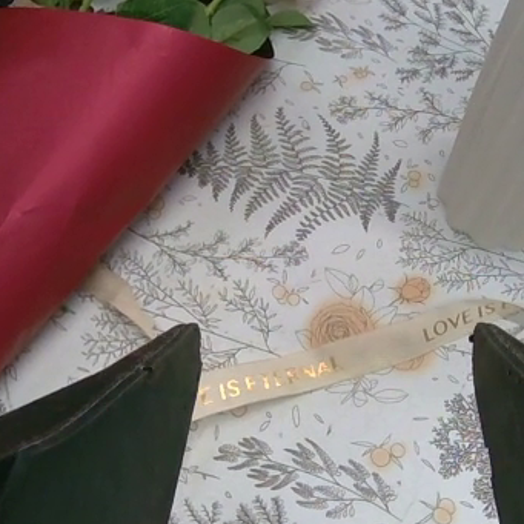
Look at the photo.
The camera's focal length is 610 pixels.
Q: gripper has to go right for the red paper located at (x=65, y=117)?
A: no
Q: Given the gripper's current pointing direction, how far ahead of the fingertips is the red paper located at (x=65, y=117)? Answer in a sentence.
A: Depth-wise, along the approach, the red paper located at (x=65, y=117) lies in front of the fingers by 187 millimeters.
